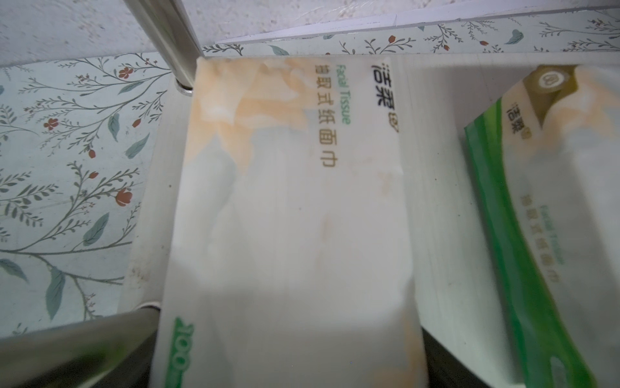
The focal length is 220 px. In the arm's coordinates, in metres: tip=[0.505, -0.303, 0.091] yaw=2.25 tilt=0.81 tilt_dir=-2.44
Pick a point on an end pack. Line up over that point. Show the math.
End pack: pixel (291, 201)
Going straight down, the gripper lands at: (298, 297)
Error right in the image ≈ 0.000 m
Error up in the image ≈ 0.037 m
Image right, in the arm's axes = (cos(yaw), sin(yaw)) = (cos(2.25), sin(2.25)) = (-0.628, 0.778)
Image up, in the arm's axes = (-sin(yaw), cos(yaw)) = (-0.778, -0.628)
Move = error right × image right + error up × image up = 0.000 × (-0.628, 0.778) + 0.037 × (-0.778, -0.628) = (-0.029, -0.023) m
New position = tip + move = (0.505, -0.303) + (-0.029, -0.023) = (0.476, -0.326) m
Length of the move = √((-0.029)² + (-0.023)²) = 0.037 m
Already lined up (within 0.02 m)? 0.037 ≥ 0.02, so no
